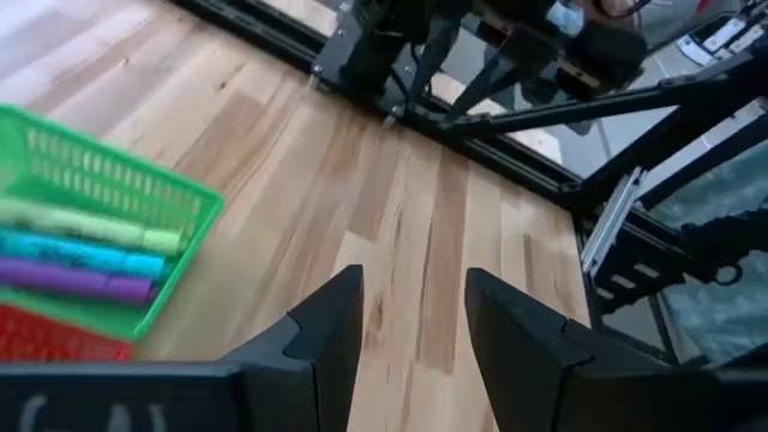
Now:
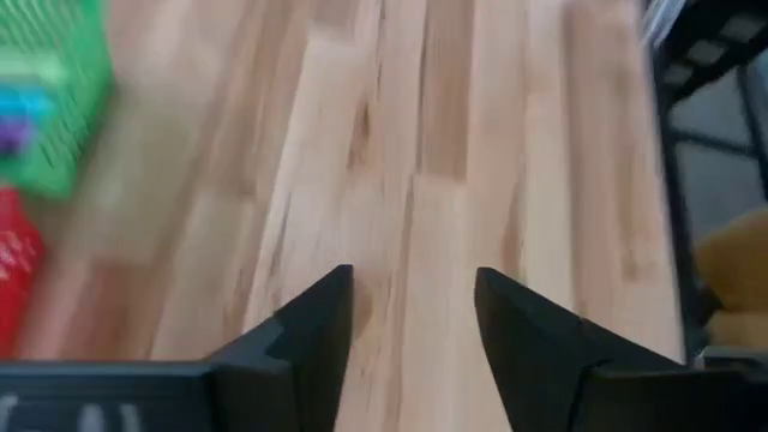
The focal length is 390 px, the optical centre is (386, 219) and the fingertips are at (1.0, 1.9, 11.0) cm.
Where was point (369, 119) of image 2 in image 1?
[382, 312]
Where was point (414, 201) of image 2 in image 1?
[412, 388]
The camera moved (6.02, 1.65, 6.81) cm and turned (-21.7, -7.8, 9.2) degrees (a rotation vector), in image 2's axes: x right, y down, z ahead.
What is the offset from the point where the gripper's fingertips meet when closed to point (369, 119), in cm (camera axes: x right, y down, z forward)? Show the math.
Match in image 1: (382, 312)
Lens distortion: small
With the camera's turn undone = (382, 312) rotated by (21.7, 7.8, -9.2) degrees = (438, 158)
Disparity in x = 438 - 369 = 69 px
Pixels from centre = 438 - 386 = 52 px
Depth = (focal length * move right - pixels from centre * move ahead) / disparity = (390 * 6.02 - 52 * 6.81) / 69 = (2347.8 - 354.12) / 69 = 1993.68 / 69 = 28.9 cm
Right of the camera = (x - centre x) * depth / focal length = (369 - 386) * 28.9 / 390 = -1.3 cm
Down from the camera = (y - centre y) * depth / focal length = (119 - 219) * 28.9 / 390 = -7.4 cm
From the fingertips = (right, down, depth) - fingertips = (-1.3, -7.4, 28.9) - (1.0, 1.9, 11.0) = (-2.3, -9.3, 17.9) cm
Between the fingers? no
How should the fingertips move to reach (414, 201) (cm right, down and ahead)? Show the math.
Match in image 1: (412, 388)
Lens distortion: small
With the camera's turn undone = (412, 388) rotated by (21.7, 7.8, -9.2) degrees = (476, 223)
Disparity in x = 476 - 414 = 62 px
Pixels from centre = 476 - 386 = 90 px
Depth = (focal length * move right - pixels from centre * move ahead) / disparity = (390 * 6.02 - 90 * 6.81) / 62 = (2347.8 - 612.9) / 62 = 1734.9 / 62 = 28.0 cm
Right of the camera = (x - centre x) * depth / focal length = (414 - 386) * 28.0 / 390 = 2.0 cm
Down from the camera = (y - centre y) * depth / focal length = (201 - 219) * 28.0 / 390 = -1.3 cm
From the fingertips = (right, down, depth) - fingertips = (2.0, -1.3, 28.0) - (1.0, 1.9, 11.0) = (1.0, -3.2, 17.0) cm
Between the fingers? no
